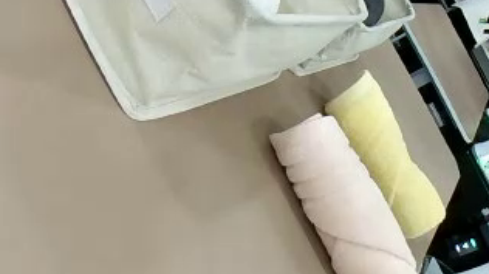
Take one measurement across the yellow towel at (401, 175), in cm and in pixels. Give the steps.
Real size: about 21.0 cm
Opposite edges: (347, 90), (433, 226)
Size in pixels = sqrt((433 - 347)^2 + (226 - 90)^2) = 161 px
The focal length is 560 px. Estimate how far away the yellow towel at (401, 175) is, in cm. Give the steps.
Distance from the camera = focal length * real size / size in pixels = 560 * 21.0 / 161 = 73.0 cm
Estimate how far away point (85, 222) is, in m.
0.336
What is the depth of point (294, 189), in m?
0.562
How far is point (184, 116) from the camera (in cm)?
47.0
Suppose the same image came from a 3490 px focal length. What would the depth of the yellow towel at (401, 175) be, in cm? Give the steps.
Distance from the camera = focal length * real size / size in pixels = 3490 * 21.0 / 161 = 455.2 cm
